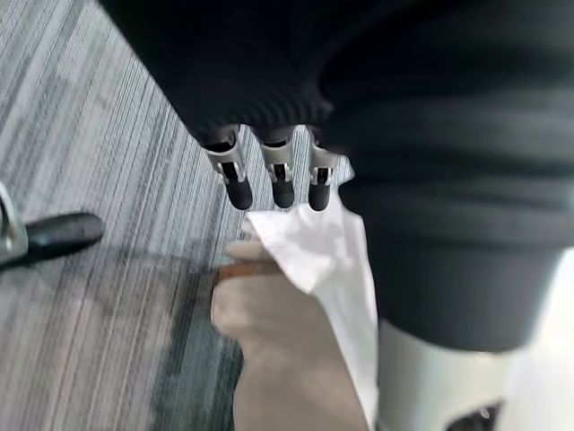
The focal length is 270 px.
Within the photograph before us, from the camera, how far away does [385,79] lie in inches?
2.21

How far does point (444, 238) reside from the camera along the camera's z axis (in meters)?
0.07

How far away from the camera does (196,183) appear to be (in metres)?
0.59

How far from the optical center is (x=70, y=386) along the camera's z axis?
439 mm

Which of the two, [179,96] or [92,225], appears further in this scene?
[92,225]

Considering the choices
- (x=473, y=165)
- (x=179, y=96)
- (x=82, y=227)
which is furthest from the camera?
(x=82, y=227)

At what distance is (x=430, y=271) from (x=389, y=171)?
2.9 cm

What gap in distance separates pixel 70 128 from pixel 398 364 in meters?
0.64

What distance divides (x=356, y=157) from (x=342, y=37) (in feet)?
0.09

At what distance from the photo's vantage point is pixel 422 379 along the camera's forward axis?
0.09 m

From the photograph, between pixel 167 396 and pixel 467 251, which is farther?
pixel 167 396

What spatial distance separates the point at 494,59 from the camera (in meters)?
0.05

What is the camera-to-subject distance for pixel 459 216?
6.2cm

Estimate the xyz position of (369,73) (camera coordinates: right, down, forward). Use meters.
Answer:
(0.016, -0.032, 0.057)

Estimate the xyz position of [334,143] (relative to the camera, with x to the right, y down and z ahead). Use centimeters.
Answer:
(1.1, -2.2, 7.3)

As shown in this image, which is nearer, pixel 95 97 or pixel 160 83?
pixel 160 83

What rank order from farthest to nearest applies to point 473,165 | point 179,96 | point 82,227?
point 82,227 > point 179,96 > point 473,165

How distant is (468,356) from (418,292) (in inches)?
1.00

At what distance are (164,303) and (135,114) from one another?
380 millimetres

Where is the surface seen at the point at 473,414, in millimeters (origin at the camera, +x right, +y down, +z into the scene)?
(57, 60, 87)

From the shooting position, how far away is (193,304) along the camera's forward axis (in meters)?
0.55

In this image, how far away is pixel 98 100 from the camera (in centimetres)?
51.5

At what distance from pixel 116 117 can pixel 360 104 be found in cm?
61.8
